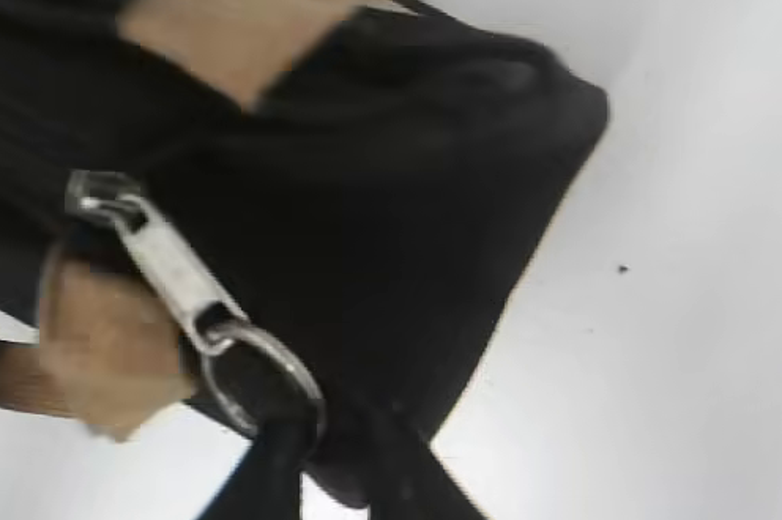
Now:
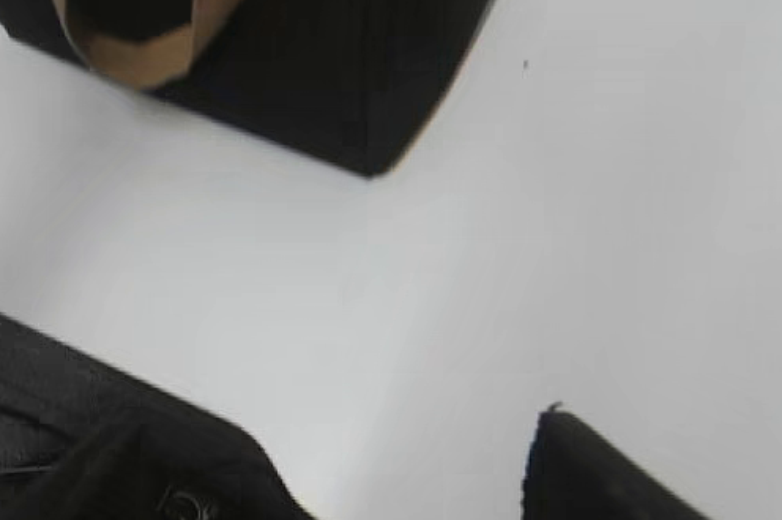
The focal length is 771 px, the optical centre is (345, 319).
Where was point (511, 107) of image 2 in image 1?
[607, 392]
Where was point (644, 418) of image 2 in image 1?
out of view
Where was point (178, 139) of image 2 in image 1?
[157, 421]
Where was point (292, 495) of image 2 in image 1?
out of view
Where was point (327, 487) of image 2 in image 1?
out of view
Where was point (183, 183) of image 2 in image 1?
[173, 483]
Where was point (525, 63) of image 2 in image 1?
[629, 321]
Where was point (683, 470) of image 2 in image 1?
out of view
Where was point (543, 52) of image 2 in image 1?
[657, 304]
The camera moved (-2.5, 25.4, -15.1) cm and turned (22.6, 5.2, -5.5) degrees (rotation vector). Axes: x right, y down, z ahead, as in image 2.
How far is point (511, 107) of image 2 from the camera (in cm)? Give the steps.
Match in image 1: (607, 392)
Lens distortion: small
Without the rotation = (607, 392) rotated by (-22.6, -5.2, 5.5) degrees = (535, 747)
Disparity in y = 747 - 107 = 640 px
Pixels from centre = 747 - 319 = 428 px
Depth = (focal length × move down - pixels from centre × move ahead) / disparity = (771 × 25.4 - 428 × (-15.1)) / 640 = (19583.4 - (-6462.8)) / 640 = 26046.2 / 640 = 40.7 cm
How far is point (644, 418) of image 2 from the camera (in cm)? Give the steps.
Match in image 1: out of view, so can't triangulate
Depth ≈ 35.7 cm
